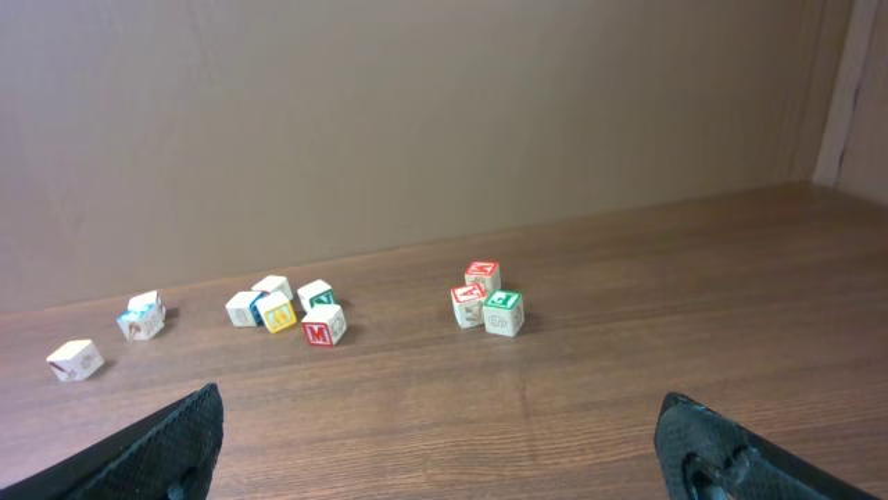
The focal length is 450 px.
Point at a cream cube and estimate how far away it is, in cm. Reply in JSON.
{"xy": [75, 360], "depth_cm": 46.1}
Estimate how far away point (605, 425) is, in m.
0.313
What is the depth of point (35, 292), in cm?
64.7
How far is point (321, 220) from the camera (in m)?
0.626
